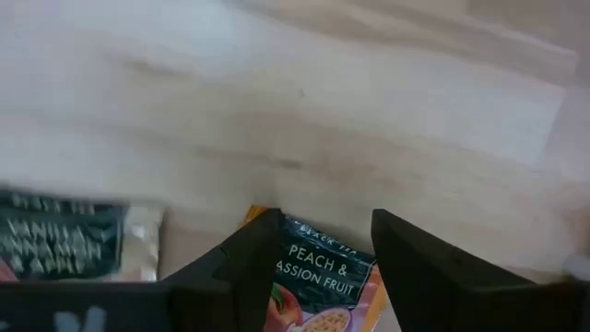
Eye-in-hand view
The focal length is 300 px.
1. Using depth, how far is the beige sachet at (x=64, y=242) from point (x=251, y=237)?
Approx. 6.2 cm
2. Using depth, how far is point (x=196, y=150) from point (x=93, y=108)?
Approx. 3.2 cm
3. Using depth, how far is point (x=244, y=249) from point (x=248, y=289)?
Approx. 0.9 cm
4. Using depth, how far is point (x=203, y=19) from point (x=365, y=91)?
Approx. 5.5 cm
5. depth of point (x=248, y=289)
Approx. 6.8 cm
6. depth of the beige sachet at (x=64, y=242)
Approx. 9.3 cm
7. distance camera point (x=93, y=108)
Approx. 8.8 cm
